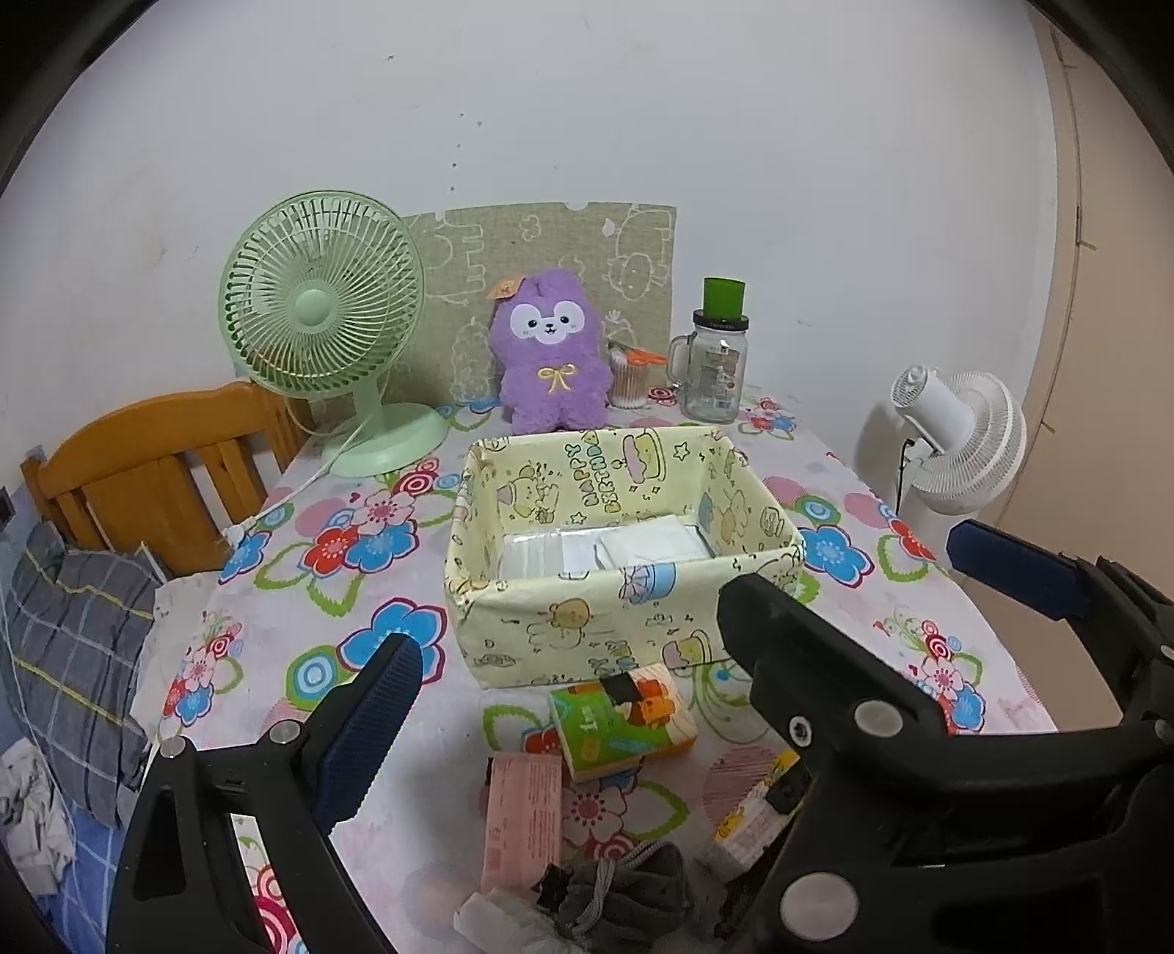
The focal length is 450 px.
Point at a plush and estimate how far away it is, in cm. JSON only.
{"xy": [544, 332], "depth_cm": 51.0}
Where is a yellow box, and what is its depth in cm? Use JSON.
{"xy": [572, 627], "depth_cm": 22.9}
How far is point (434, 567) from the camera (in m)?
0.363
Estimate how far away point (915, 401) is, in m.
0.589
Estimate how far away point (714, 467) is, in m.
0.345
